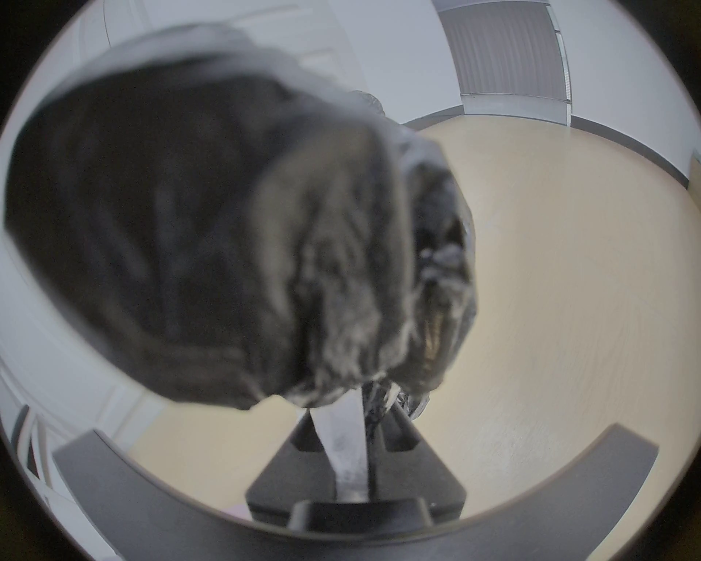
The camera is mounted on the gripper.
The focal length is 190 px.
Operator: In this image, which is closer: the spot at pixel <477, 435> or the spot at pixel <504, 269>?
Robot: The spot at pixel <477, 435>
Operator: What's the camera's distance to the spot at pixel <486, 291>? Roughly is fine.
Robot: About 0.25 m
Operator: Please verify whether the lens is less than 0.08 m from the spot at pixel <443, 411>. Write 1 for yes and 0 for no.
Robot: 0
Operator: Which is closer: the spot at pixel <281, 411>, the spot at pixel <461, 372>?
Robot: The spot at pixel <461, 372>
